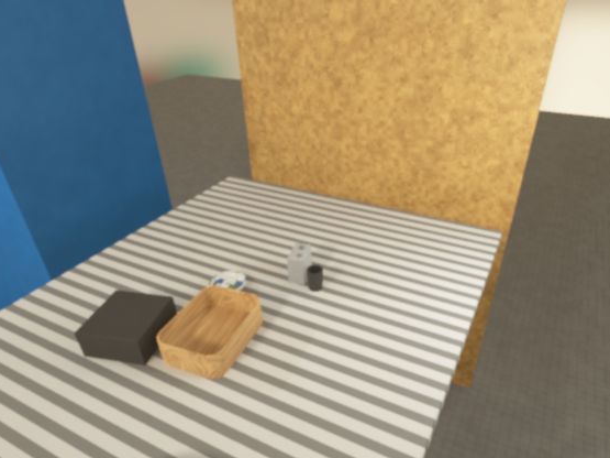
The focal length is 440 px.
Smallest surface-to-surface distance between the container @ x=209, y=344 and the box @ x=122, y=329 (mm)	21
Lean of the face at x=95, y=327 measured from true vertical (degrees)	90
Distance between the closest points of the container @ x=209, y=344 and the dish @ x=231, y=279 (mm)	25
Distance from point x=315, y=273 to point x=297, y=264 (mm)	49
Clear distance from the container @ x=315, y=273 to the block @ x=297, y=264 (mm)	10
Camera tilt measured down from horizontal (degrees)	29
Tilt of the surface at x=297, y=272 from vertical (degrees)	0
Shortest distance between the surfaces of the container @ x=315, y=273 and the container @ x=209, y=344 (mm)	123
